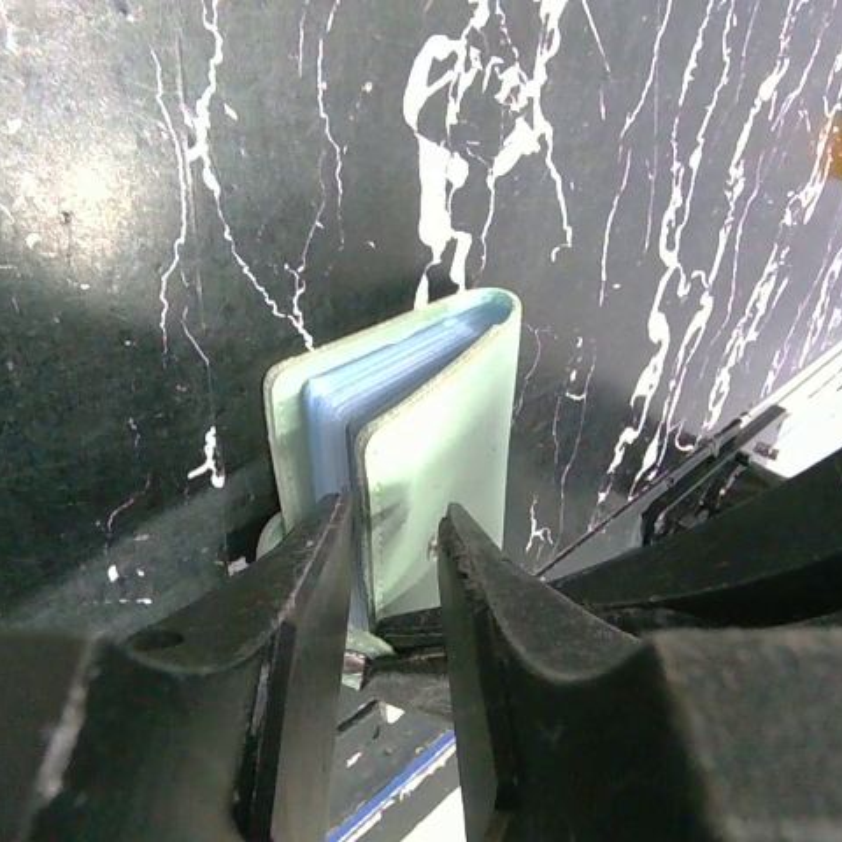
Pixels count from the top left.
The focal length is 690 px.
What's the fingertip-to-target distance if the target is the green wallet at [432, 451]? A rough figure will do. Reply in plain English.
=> The Euclidean distance from the gripper fingertips to the green wallet at [432, 451] is 2 centimeters.
